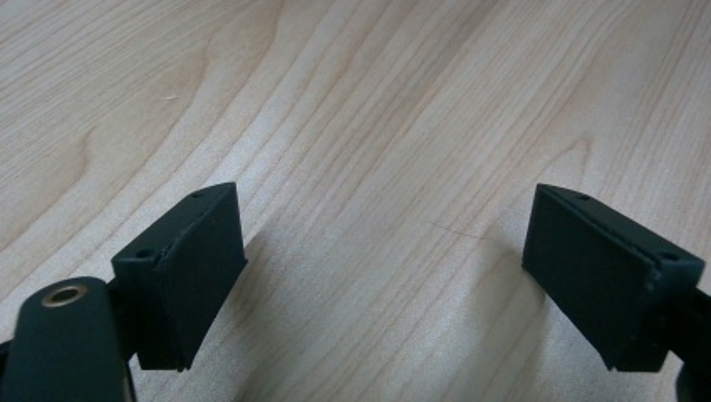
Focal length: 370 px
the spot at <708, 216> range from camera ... 10.9 centimetres
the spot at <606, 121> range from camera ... 12.4 centimetres
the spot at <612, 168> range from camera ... 11.6 centimetres
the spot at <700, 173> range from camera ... 11.6 centimetres
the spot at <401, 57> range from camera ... 13.6 centimetres
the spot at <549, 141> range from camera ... 12.0 centimetres
